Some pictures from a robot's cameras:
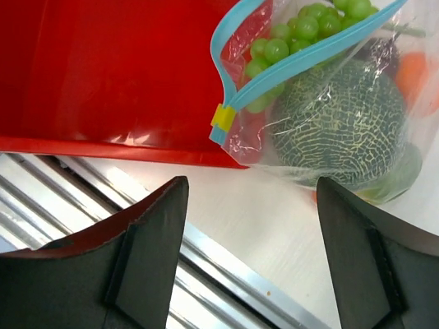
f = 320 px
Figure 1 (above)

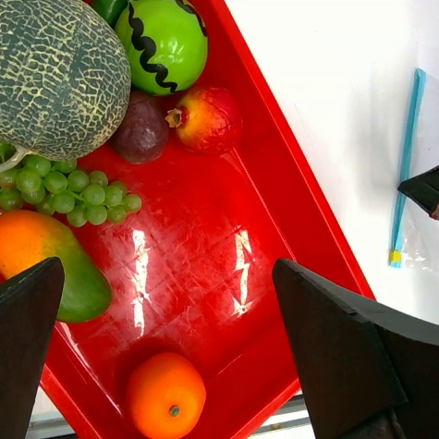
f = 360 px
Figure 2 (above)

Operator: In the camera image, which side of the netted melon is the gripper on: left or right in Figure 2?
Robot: Right
